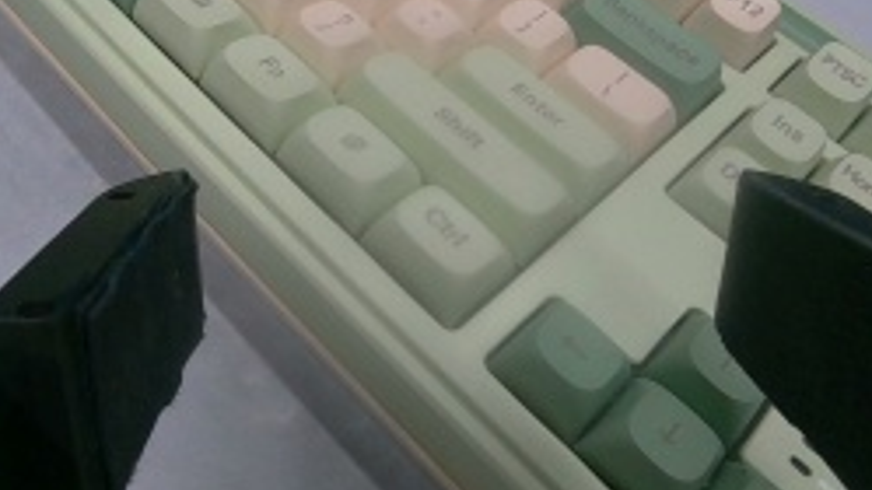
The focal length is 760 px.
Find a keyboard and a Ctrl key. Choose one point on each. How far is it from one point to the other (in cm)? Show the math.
Keyboard: pixel (467, 82), depth: about 15.5 cm
Ctrl key: pixel (432, 239), depth: about 13.0 cm
Gap in the image plane: about 3.2 cm
Depth gap = 15.5 - 13.0 = 2.5 cm
Total distance = sqrt(gap in the image plane^2 + depth gap^2) = sqrt(3.2^2 + 2.5^2) = 4.1 cm
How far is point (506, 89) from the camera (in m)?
0.155
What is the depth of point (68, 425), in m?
0.065
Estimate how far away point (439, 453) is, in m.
0.124
